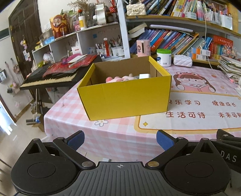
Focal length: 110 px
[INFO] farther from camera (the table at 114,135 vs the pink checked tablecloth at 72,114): the pink checked tablecloth
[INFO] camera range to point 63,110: 400 mm
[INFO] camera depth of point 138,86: 267 mm
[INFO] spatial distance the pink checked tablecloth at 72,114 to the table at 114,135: 178 mm
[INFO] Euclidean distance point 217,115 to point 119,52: 860 mm
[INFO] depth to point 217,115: 268 mm
